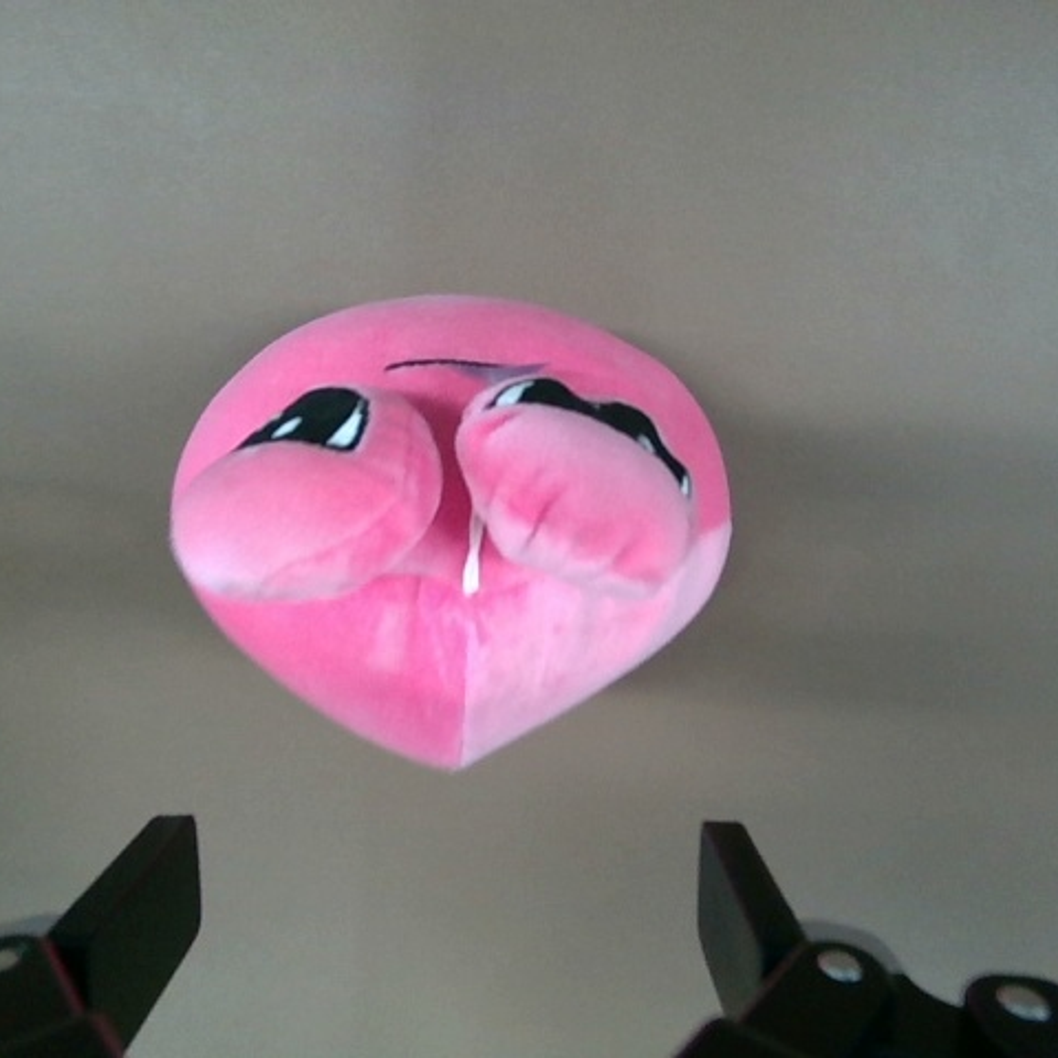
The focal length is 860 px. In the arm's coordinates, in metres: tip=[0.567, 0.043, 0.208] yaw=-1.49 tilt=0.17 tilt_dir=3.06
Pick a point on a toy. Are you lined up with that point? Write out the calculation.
Toy: pixel (452, 505)
Spot straight below the gripper: (477, 692)
Offset right in the image ≈ -0.004 m
Offset up in the image ≈ 0.053 m
Image right, in the arm's axes = (cos(yaw), sin(yaw)) = (cos(-1.49), sin(-1.49)) = (0.081, -0.997)
Image up, in the arm's axes = (-sin(yaw), cos(yaw)) = (0.997, 0.081)
Move = offset right × image right + offset up × image up = -0.004 × (0.081, -0.997) + 0.053 × (0.997, 0.081) = (0.053, 0.008) m
New position = tip + move = (0.567, 0.043) + (0.053, 0.008) = (0.620, 0.051) m
Distance to move = √(0.053² + 0.008²) = 0.054 m
Lined up (within 0.02 m)? 0.054 ≥ 0.02, so no
